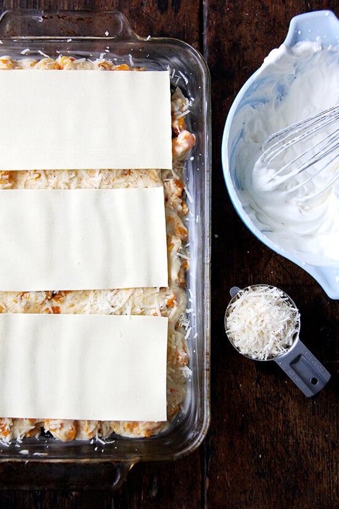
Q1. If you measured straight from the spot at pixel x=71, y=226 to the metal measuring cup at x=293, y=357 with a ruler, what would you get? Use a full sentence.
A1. Going straight from the spot at pixel x=71, y=226 to the metal measuring cup at x=293, y=357 covers 21.8 centimeters.

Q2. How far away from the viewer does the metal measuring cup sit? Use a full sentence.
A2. Looking through the camera, the metal measuring cup is about 61.8 centimeters away.

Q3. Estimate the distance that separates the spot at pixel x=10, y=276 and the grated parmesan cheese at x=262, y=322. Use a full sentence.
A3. The direct distance between the spot at pixel x=10, y=276 and the grated parmesan cheese at x=262, y=322 works out to 21.2 centimeters.

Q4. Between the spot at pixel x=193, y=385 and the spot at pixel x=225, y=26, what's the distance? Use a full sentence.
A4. A string stretched from the spot at pixel x=193, y=385 to the spot at pixel x=225, y=26 would measure 32.4 centimeters.

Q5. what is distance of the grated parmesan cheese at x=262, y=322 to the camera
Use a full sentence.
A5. Seen from the camera, the grated parmesan cheese at x=262, y=322 lies at a depth of 60.5 centimeters.

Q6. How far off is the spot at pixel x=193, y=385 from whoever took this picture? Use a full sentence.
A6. The spot at pixel x=193, y=385 lies at roughly 61.1 centimeters from the camera.

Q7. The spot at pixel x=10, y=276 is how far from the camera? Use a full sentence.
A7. The scene depth at the spot at pixel x=10, y=276 is 59.5 centimeters.

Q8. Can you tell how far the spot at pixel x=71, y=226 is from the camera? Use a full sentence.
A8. Looking through the camera, the spot at pixel x=71, y=226 is about 60.3 centimeters away.

